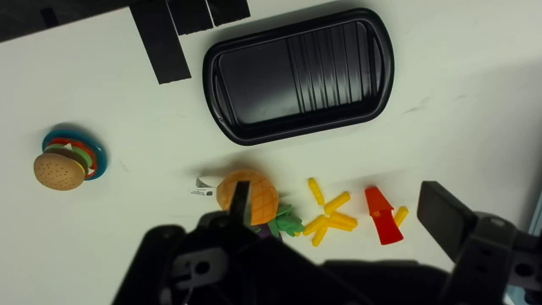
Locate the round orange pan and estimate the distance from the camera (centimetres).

No round orange pan in view, so I can't say.

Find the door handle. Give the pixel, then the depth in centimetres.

I don't see any door handle in this image.

